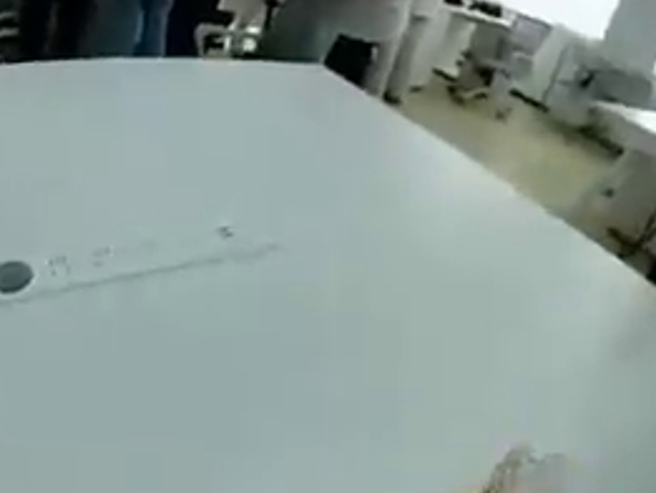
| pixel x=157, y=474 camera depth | 29 centimetres. |
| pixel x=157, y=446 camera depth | 30 centimetres. |
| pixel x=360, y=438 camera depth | 34 centimetres. |
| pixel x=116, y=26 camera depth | 226 centimetres. |
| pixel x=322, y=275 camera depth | 49 centimetres. |
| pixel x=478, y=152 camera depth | 346 centimetres. |
